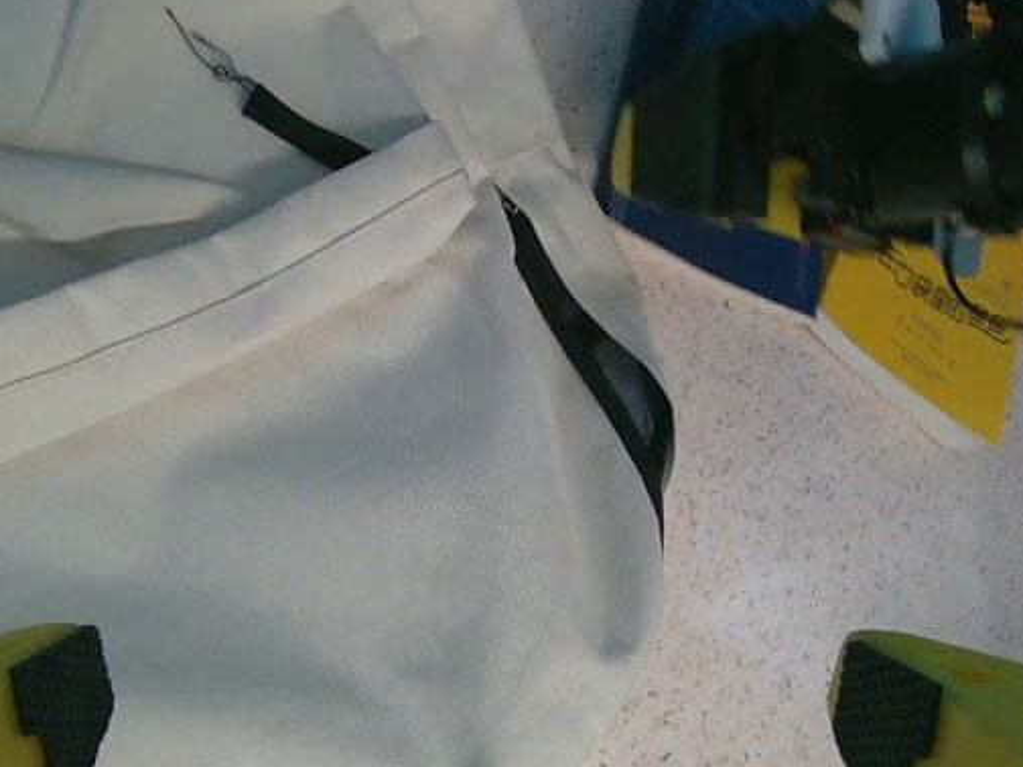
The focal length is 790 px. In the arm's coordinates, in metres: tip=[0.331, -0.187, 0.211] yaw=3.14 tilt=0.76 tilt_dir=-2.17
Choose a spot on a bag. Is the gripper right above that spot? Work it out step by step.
Bag: pixel (161, 380)
Going straight down, the gripper lands at: (219, 557)
Error right in the image ~ -0.018 m
Error up in the image ~ 0.051 m
Image right, in the arm's axes = (cos(yaw), sin(yaw)) = (cos(3.14), sin(3.14)) = (-1.000, 0.002)
Image up, in the arm's axes = (-sin(yaw), cos(yaw)) = (-0.002, -1.000)
Move = error right * image right + error up * image up = -0.018 * (-1.000, 0.002) + 0.051 * (-0.002, -1.000) = (0.018, -0.051) m
Target = tip + move = (0.331, -0.187) + (0.018, -0.051) = (0.349, -0.238) m
Length of the move = sqrt(0.018**2 + (-0.051)**2) = 0.054 m
Lined up (within 0.02 m)? 0.054 >= 0.02, so no
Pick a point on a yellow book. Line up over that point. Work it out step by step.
Yellow book: pixel (936, 358)
Going straight down, the gripper lands at: (219, 557)
Error right in the image ~ 0.380 m
Error up in the image ~ 0.089 m
Image right, in the arm's axes = (cos(yaw), sin(yaw)) = (cos(3.14), sin(3.14)) = (-1.000, 0.002)
Image up, in the arm's axes = (-sin(yaw), cos(yaw)) = (-0.002, -1.000)
Move = error right * image right + error up * image up = 0.380 * (-1.000, 0.002) + 0.089 * (-0.002, -1.000) = (-0.380, -0.088) m
Target = tip + move = (0.331, -0.187) + (-0.380, -0.088) = (-0.049, -0.275) m
Length of the move = sqrt((-0.380)**2 + (-0.088)**2) = 0.390 m
Lined up to begin with (within 0.02 m)? 0.390 >= 0.02, so no
